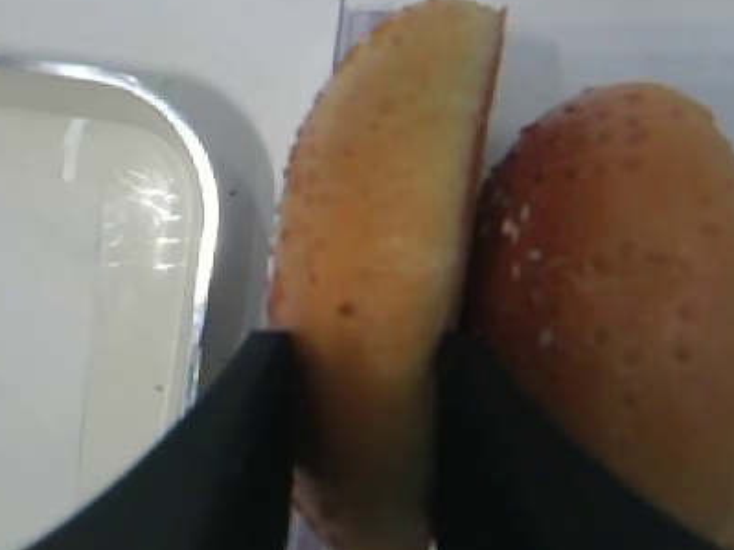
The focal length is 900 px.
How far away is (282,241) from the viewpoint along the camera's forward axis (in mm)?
120

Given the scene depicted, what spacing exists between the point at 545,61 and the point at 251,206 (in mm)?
76

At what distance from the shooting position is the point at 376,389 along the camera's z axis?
107 mm

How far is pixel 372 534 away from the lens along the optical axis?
0.375ft

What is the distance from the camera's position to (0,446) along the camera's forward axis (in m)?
0.219

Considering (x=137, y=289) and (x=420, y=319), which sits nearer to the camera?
(x=420, y=319)

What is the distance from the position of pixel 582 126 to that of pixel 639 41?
83mm

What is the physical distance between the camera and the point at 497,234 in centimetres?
12.9

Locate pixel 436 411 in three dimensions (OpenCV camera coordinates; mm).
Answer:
(9, 17, 112)

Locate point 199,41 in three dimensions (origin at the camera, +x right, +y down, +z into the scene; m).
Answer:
(-0.039, -0.055, 0.207)

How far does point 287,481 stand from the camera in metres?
0.117

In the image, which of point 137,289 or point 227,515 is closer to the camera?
point 227,515

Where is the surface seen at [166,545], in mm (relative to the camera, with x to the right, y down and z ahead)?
(-16, 21, 72)

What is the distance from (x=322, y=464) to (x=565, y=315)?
0.117 feet

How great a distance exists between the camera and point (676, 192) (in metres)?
0.114

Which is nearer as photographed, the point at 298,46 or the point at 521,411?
the point at 521,411

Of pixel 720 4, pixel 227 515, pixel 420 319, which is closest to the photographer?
pixel 227 515

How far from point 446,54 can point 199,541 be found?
7.4 cm

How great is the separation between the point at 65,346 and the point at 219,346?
0.038m

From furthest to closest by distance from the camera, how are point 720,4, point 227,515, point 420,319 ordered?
point 720,4
point 420,319
point 227,515

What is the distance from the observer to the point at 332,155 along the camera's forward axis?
0.380 feet

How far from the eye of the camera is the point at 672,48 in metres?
0.199

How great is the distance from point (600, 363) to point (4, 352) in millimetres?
156
